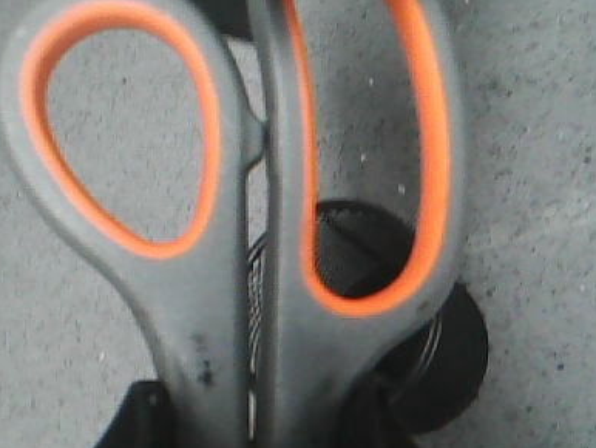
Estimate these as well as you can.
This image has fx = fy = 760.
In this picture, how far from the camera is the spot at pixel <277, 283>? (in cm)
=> 11.5 centimetres
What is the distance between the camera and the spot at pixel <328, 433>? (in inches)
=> 4.4 inches
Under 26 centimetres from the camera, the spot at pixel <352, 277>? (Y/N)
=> N
